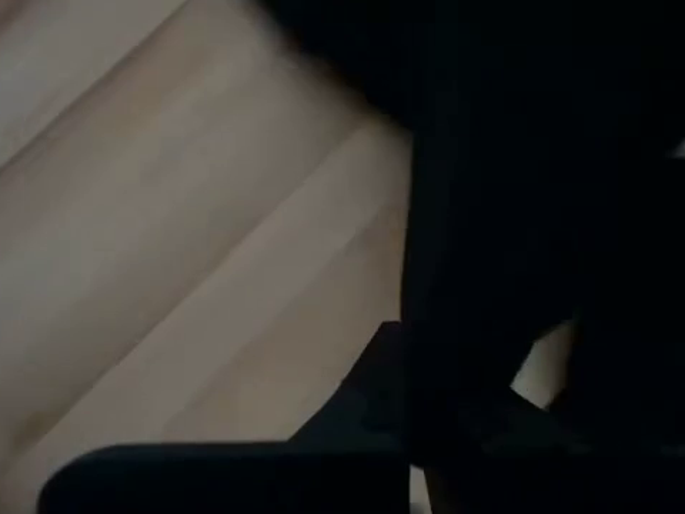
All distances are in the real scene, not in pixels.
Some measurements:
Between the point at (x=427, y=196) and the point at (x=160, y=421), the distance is 20.5 centimetres.
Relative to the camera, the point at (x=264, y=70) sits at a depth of 29.3 centimetres.
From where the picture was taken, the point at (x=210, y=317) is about 27.8 centimetres away.
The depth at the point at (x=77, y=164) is 29.1 centimetres.
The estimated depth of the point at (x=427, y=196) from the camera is 27.8 centimetres.
